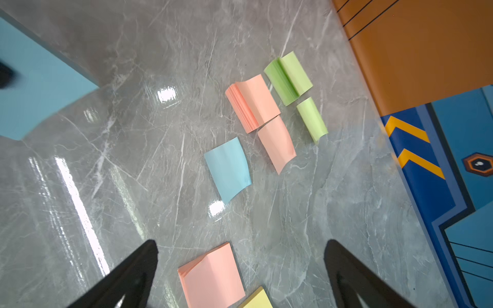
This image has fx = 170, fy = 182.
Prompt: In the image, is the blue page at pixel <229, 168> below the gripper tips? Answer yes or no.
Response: no

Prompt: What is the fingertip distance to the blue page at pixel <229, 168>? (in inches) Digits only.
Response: 7.0

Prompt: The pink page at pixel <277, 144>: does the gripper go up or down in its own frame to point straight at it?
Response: down

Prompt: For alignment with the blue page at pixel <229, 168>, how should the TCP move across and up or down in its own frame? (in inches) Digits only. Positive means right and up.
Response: [-0.8, -2.2]

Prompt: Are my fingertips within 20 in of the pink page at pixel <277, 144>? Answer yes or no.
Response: yes

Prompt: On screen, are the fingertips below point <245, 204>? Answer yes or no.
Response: yes

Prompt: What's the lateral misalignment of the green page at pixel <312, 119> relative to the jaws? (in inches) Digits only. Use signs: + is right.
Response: +5.4

